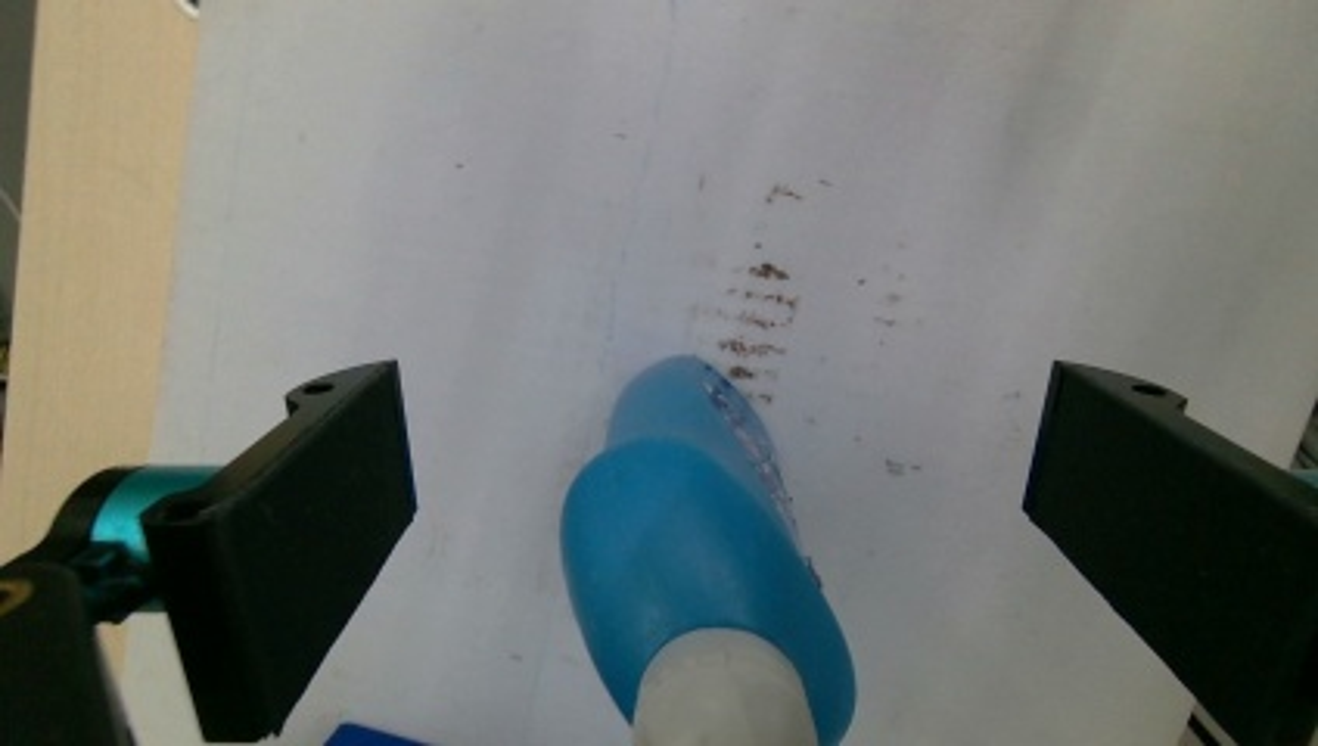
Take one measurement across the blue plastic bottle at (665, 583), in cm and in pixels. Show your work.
True size ~ 5.1 cm
Edge pixels: (576, 617), (794, 535)
Size in the image = sqrt((794 - 576)**2 + (617 - 535)**2) = 233 px
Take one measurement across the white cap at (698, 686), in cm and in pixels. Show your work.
True size ~ 2.8 cm
Edge pixels: (641, 686), (800, 686)
Size in the image = 800 - 641 = 159 px
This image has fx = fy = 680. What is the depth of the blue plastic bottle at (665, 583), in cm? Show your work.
Depth = focal length * true size / size in the image = 680 * 5.1 / 233 = 14.9 cm
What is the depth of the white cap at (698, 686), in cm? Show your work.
Depth = focal length * true size / size in the image = 680 * 2.8 / 159 = 12.0 cm
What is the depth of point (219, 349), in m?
0.31
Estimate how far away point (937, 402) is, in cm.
29.3
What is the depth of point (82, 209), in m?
0.32
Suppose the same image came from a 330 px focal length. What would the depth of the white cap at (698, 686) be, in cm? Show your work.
Depth = focal length * true size / size in the image = 330 * 2.8 / 159 = 5.8 cm
